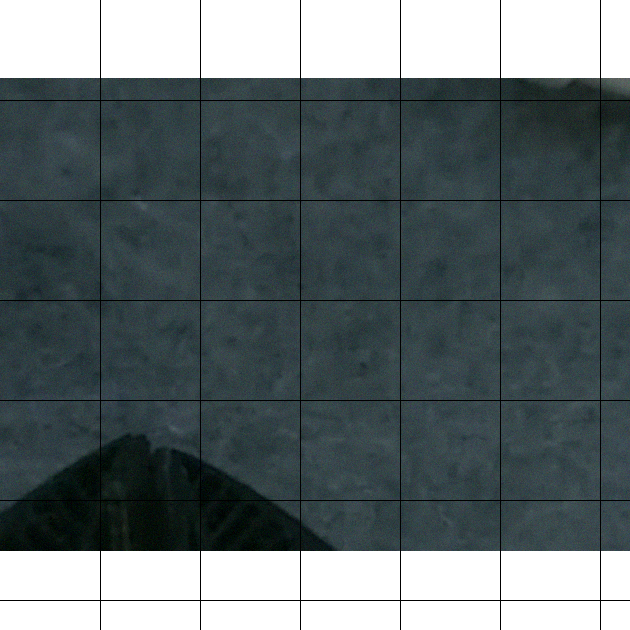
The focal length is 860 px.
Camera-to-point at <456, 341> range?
About 126 millimetres.

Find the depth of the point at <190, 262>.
About 119 millimetres.

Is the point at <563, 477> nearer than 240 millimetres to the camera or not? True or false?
True.

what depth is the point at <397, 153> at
About 118 millimetres.

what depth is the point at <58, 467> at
About 125 millimetres.

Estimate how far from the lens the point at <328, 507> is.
About 131 millimetres.

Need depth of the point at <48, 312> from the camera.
About 119 millimetres.

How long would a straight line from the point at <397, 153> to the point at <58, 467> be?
About 67 millimetres.

